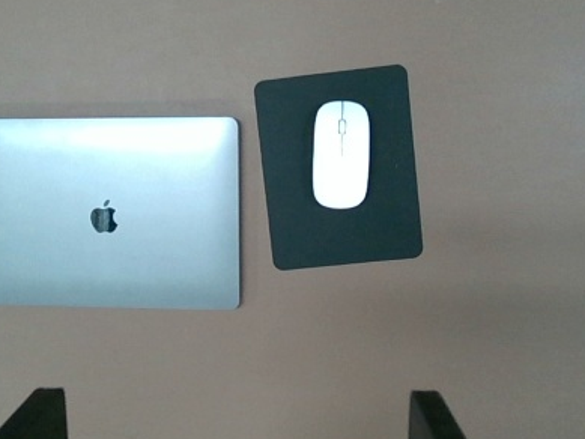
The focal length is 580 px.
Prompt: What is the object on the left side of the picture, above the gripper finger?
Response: It is a closed silver laptop.

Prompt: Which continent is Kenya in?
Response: Africa

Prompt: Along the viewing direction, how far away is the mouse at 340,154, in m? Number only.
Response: 0.612

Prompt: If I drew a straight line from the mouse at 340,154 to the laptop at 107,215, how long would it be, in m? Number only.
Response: 0.265

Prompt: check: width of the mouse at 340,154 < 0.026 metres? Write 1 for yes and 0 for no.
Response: 0

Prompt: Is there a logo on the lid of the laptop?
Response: Yes, there is a dark apple-shaped logo on the lid.

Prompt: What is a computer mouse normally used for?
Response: It is used to move the pointer and click on things on a computer screen.

